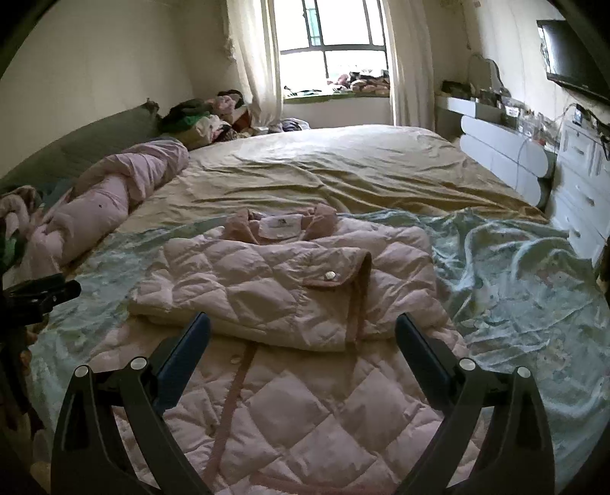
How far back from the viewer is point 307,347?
245 millimetres

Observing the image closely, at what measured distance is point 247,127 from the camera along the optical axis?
2.101m

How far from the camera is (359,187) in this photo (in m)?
0.622

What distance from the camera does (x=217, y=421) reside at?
0.188 m

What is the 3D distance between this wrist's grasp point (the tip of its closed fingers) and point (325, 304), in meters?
0.153

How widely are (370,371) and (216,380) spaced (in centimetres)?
17.6

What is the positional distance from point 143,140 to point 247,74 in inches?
51.96

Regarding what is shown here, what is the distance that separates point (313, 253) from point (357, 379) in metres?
0.179

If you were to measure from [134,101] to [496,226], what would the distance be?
2.609m

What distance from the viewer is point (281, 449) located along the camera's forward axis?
0.168 metres

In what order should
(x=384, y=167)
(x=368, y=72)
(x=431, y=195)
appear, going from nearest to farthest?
(x=431, y=195)
(x=384, y=167)
(x=368, y=72)

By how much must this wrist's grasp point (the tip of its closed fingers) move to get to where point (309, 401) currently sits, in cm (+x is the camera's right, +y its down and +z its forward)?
(0.6, 12.0, 7.7)

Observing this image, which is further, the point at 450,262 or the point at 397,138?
the point at 397,138

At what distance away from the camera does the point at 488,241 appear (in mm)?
363

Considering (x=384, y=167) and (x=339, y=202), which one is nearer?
(x=339, y=202)

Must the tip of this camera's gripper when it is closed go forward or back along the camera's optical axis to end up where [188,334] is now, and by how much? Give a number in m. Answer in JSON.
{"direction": "back", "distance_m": 0.041}

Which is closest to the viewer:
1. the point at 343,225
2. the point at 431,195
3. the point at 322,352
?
the point at 322,352

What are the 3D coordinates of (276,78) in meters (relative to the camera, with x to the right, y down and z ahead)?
(-0.280, -1.828, 1.976)

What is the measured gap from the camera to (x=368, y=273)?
30.0cm

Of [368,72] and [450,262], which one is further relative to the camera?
[368,72]

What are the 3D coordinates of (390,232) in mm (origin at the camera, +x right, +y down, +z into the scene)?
(144, -30, 365)

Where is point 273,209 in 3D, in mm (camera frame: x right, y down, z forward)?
(-77, -108, 604)

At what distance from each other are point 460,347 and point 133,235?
886 mm

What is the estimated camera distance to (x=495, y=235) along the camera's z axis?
36.7 centimetres

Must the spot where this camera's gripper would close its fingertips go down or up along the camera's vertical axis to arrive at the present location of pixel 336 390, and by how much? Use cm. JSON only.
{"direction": "down", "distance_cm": 11.1}

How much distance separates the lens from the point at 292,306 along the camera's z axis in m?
0.275

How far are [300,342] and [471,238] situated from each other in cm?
37.2
